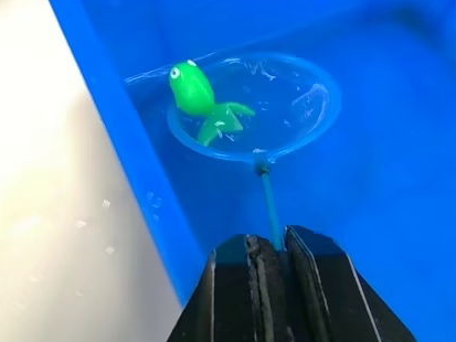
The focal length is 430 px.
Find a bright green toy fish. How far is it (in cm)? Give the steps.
Position in the image: (192, 89)
Opposite edges: (169, 80), (232, 132)
Apparent size = sqrt((232 - 169)**2 + (132 - 80)**2) = 82 px
Real size ~ 3.4 cm
Distance = focal length * real size / apparent size = 430 * 3.4 / 82 = 17.8 cm
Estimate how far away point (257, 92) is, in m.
0.20
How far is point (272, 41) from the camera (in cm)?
23.7
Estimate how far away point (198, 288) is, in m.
0.07
